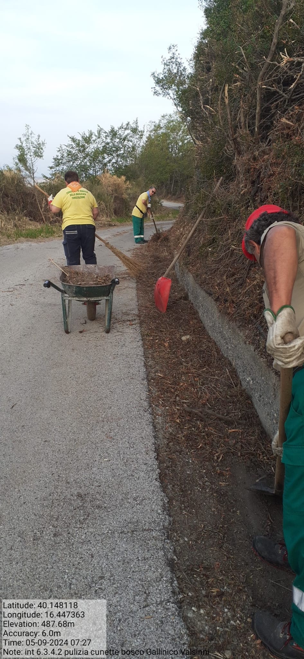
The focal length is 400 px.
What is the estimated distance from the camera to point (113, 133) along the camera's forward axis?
36.1 meters

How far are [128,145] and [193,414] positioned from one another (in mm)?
37377

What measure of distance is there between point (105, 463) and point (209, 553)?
1077 mm

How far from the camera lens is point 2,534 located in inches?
97.4

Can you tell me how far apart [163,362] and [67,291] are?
1.67 metres

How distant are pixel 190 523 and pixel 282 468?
69 centimetres

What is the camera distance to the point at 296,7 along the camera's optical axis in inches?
220

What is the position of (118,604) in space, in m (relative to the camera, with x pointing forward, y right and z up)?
(2.04, -0.17, -1.39)

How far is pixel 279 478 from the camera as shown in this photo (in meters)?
2.62

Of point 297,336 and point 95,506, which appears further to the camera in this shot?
point 95,506

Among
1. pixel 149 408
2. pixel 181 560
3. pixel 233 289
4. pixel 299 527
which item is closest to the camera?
pixel 299 527

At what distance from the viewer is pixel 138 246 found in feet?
46.4

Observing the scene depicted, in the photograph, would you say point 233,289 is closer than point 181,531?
No

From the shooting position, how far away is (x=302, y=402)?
5.93 feet

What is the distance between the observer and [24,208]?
2020cm

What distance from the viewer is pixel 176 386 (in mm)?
4348

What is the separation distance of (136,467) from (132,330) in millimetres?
3246

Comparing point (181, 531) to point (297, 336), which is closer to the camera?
point (297, 336)

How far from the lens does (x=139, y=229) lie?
1471 cm

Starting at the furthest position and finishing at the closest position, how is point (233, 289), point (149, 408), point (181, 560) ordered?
point (233, 289)
point (149, 408)
point (181, 560)

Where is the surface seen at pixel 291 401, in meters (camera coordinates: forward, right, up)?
(1.95, 0.68, -0.35)

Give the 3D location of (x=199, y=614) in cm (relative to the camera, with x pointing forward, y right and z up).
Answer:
(200, 24, -142)

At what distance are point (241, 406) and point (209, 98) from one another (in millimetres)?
8824
